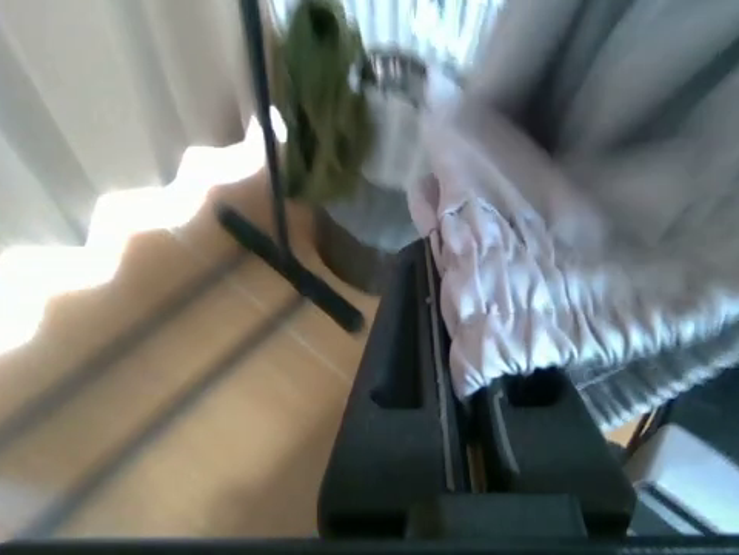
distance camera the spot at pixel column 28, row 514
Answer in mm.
about 727 millimetres
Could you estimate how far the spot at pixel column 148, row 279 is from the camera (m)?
about 0.931 metres
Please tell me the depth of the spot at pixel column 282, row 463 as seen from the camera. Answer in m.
about 0.782 metres
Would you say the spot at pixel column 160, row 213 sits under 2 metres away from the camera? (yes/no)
yes
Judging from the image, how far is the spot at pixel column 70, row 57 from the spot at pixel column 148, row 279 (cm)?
about 37.6 centimetres
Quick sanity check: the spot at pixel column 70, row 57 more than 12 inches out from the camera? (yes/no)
yes
